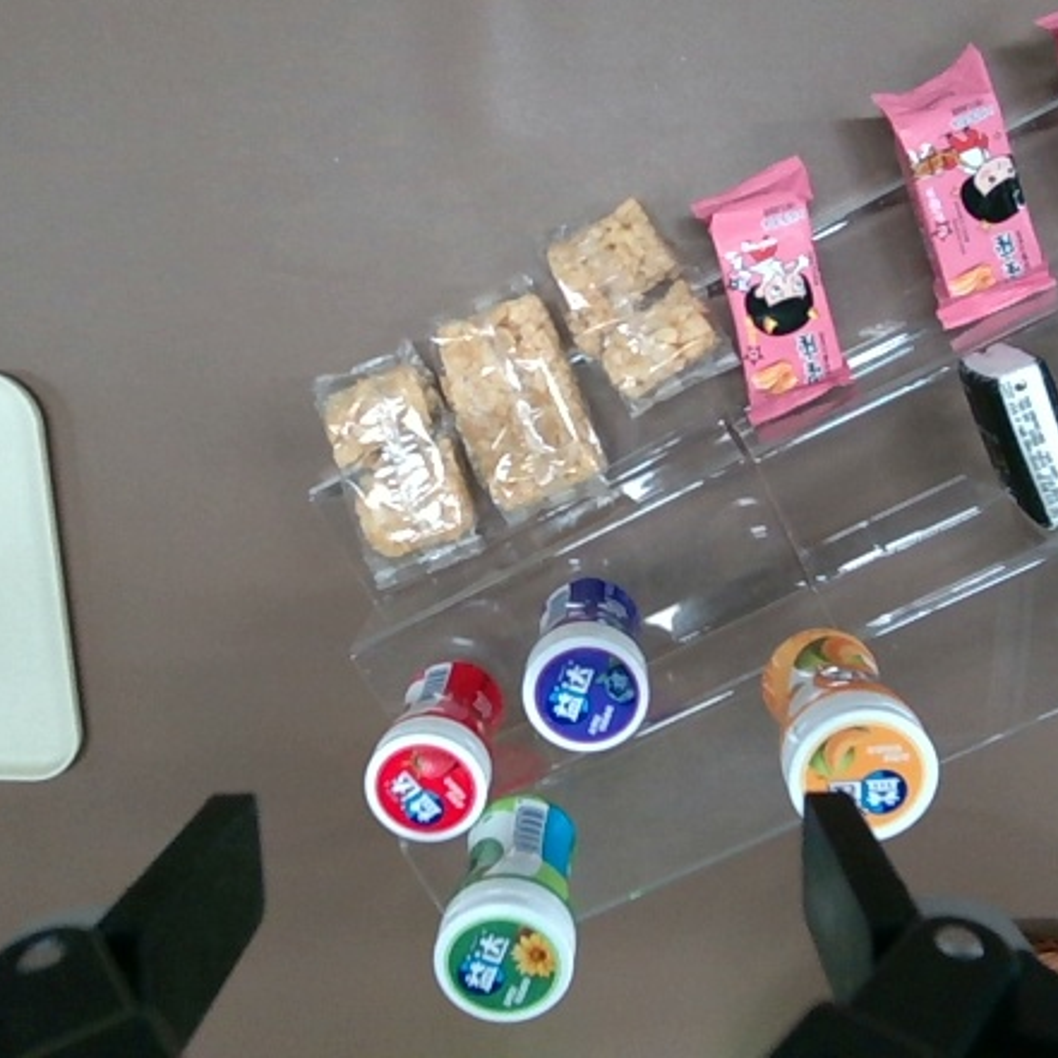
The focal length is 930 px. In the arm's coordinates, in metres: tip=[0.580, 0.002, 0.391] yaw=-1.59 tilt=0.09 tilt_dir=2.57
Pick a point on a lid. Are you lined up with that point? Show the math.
Lid: at (505, 951)
Spot straight below the gripper: (617, 435)
Offset right in the image ~ -0.039 m
Offset up in the image ~ -0.167 m
Image right, in the arm's axes = (cos(yaw), sin(yaw)) = (cos(-1.59), sin(-1.59)) = (-0.019, -1.000)
Image up, in the arm's axes = (-sin(yaw), cos(yaw)) = (1.000, -0.019)
Move = offset right * image right + offset up * image up = -0.039 * (-0.019, -1.000) + (-0.167) * (1.000, -0.019) = (-0.166, 0.042) m
Target = tip + move = (0.580, 0.002) + (-0.166, 0.042) = (0.414, 0.044) m
Distance to move = sqrt((-0.166)**2 + 0.042**2) = 0.171 m
Lined up (within 0.02 m)? 0.171 >= 0.02, so no
